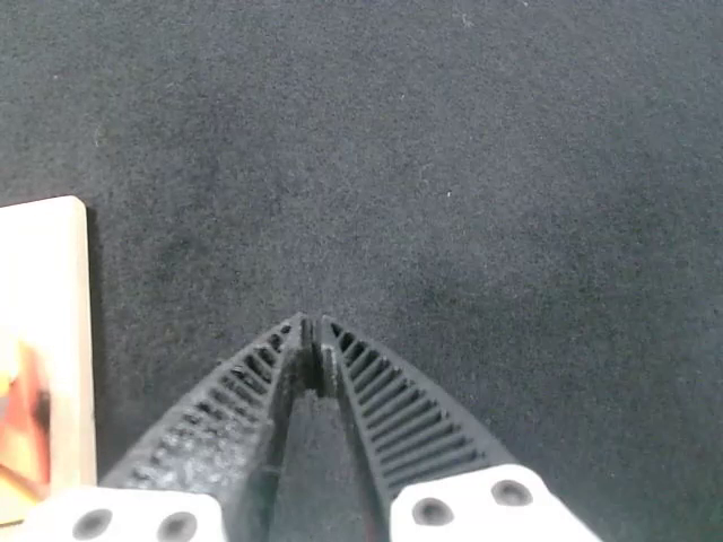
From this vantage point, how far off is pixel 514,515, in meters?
0.075 meters
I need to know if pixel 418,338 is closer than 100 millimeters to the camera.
nope
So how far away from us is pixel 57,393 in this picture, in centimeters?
17.4 centimeters
